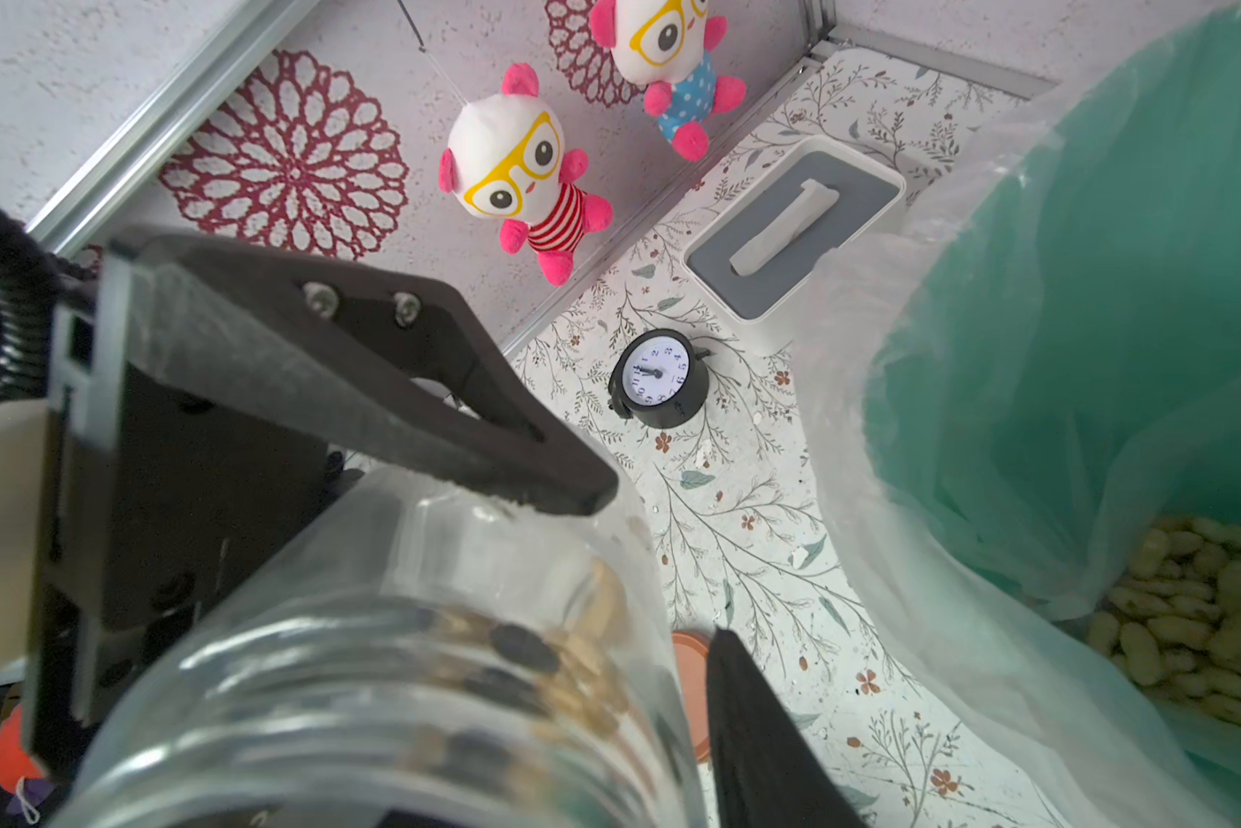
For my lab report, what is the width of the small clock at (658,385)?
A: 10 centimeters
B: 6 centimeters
A: 10 centimeters
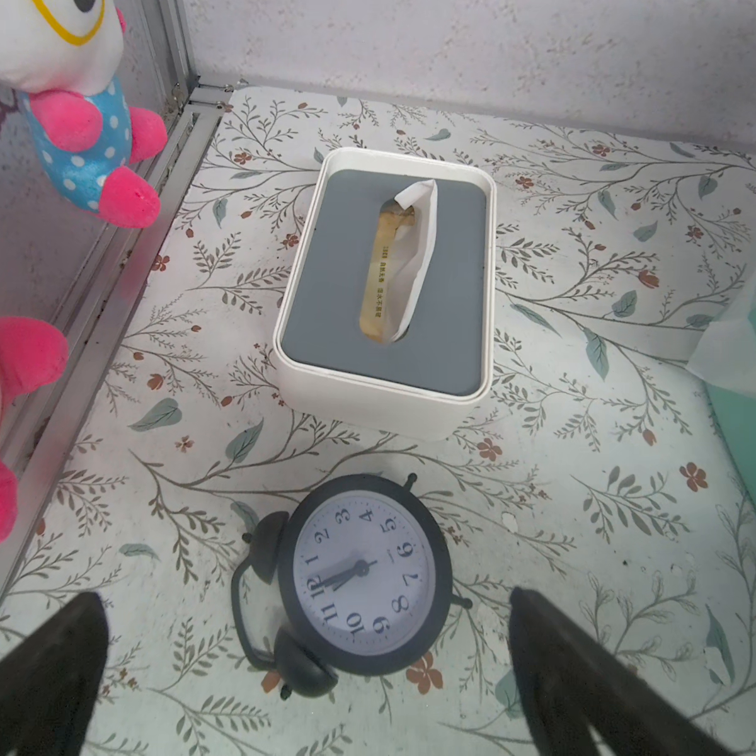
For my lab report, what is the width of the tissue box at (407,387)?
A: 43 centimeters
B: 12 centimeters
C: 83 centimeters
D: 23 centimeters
B: 12 centimeters
